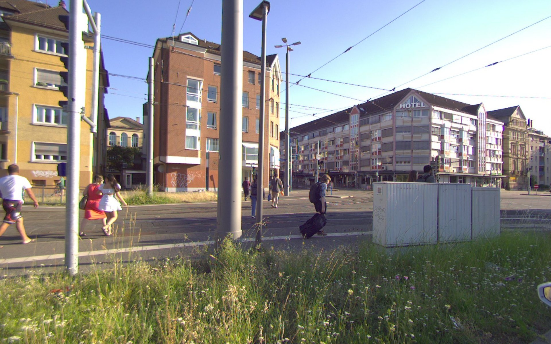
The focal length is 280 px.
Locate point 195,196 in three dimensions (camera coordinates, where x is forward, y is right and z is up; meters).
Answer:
(21.16, -6.16, -1.59)

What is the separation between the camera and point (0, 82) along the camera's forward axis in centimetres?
2506

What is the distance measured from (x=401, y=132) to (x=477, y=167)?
23.0 meters

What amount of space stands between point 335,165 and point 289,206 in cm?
6310

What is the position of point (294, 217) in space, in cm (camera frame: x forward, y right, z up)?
(1047, 61, -153)

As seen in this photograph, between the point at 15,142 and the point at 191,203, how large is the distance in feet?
73.0

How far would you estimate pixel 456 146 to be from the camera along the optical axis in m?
61.7

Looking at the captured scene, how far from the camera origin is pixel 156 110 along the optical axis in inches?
1333

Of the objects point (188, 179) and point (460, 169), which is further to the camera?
point (460, 169)

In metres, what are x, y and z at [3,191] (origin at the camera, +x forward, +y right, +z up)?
(5.56, -5.39, -0.33)

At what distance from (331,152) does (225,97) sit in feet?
246

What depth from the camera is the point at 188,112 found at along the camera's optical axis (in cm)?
3397

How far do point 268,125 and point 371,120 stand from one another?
32067 millimetres

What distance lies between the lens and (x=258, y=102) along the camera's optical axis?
17.4 ft

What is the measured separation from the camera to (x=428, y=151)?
184ft

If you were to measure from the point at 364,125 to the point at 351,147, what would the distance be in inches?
238

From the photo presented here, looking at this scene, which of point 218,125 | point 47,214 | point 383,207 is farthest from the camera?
point 47,214

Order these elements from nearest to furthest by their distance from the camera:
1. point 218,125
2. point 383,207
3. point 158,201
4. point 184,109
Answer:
point 218,125 < point 383,207 < point 158,201 < point 184,109

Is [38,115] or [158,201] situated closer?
[158,201]

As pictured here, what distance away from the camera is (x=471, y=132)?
214 ft

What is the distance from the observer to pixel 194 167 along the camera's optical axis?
34.8m

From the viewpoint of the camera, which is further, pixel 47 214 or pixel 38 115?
pixel 38 115

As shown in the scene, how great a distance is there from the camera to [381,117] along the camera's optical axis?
61459 millimetres
